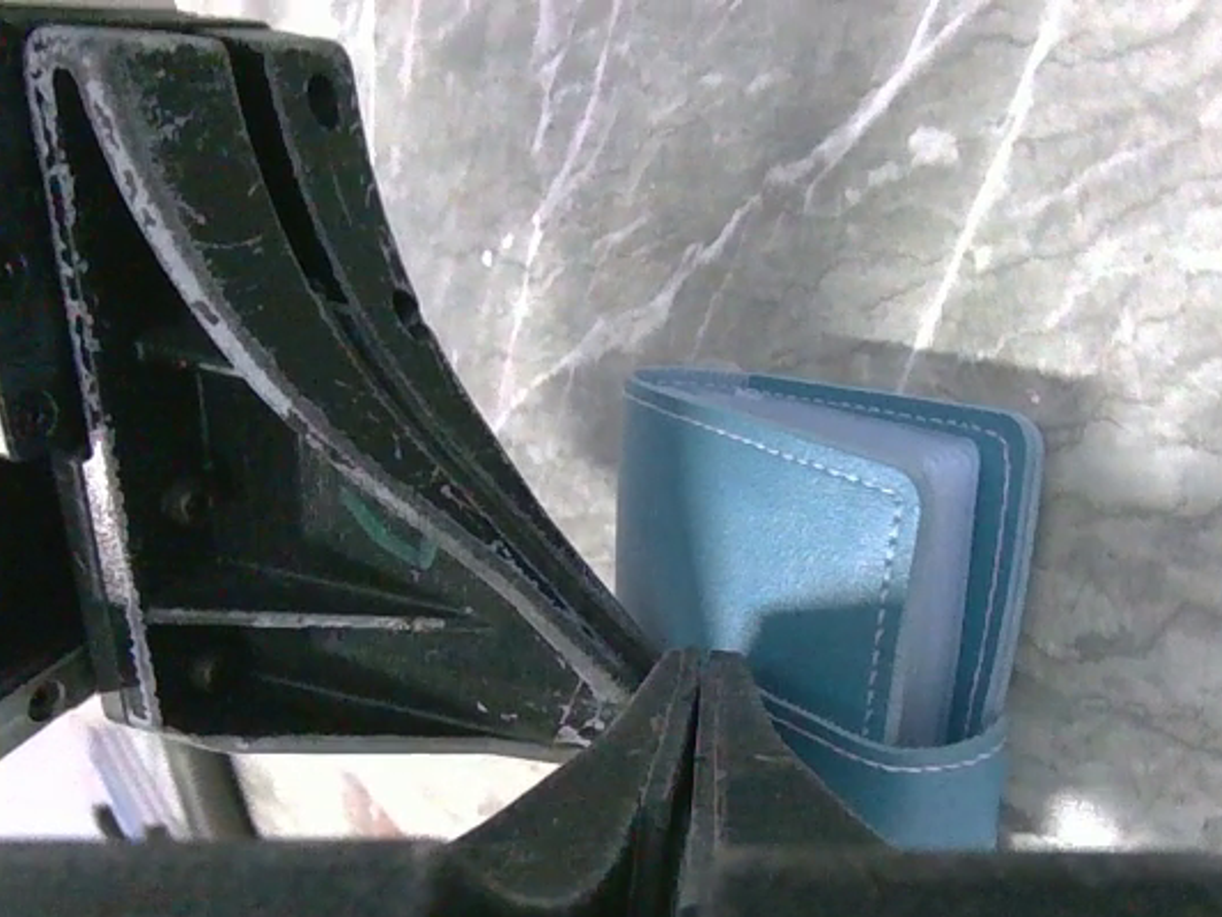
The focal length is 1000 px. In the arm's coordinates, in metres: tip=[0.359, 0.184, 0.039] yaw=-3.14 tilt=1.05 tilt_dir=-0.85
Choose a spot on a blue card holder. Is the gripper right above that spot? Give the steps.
Blue card holder: at (782, 515)
Spot straight below the gripper: (843, 638)
Gap right in the image: about 0.010 m (as if seen from straight overhead; perspective puts the point's pixel left of the landing spot)
Gap up in the image: about 0.024 m
Image right, in the arm's axes = (cos(yaw), sin(yaw)) = (cos(-3.14), sin(-3.14)) = (-1.000, -0.002)
Image up, in the arm's axes = (-sin(yaw), cos(yaw)) = (0.002, -1.000)
Move = gap right * image right + gap up * image up = 0.010 * (-1.000, -0.002) + 0.024 * (0.002, -1.000) = (-0.010, -0.024) m
Goal = tip + move = (0.359, 0.184) + (-0.010, -0.024) = (0.349, 0.160) m
Distance to move = sqrt((-0.010)^2 + (-0.024)^2) = 0.026 m
Lined up (within 0.02 m)? 0.026 >= 0.02, so no
